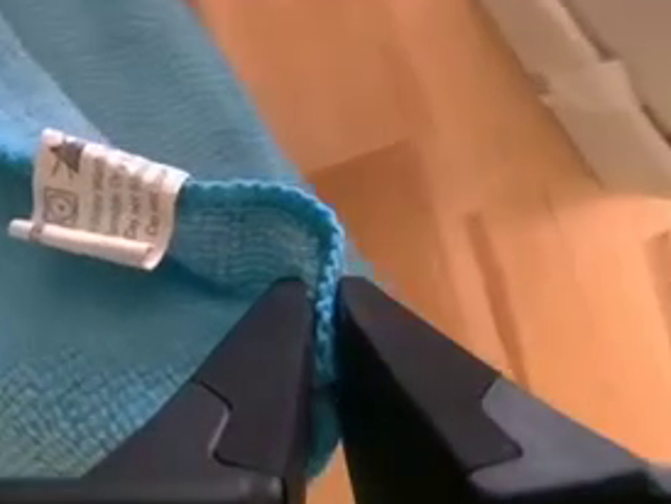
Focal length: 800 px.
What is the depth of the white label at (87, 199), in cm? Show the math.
Physical size: about 2.4 cm
Edges: (32, 183), (173, 225)
Size in pixels = sqrt((173 - 32)^2 + (225 - 183)^2) = 147 px
Depth = focal length * physical size / size in pixels = 800 * 2.4 / 147 = 13.1 cm
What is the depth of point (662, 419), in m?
0.20
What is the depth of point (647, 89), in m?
0.17
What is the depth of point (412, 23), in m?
0.19
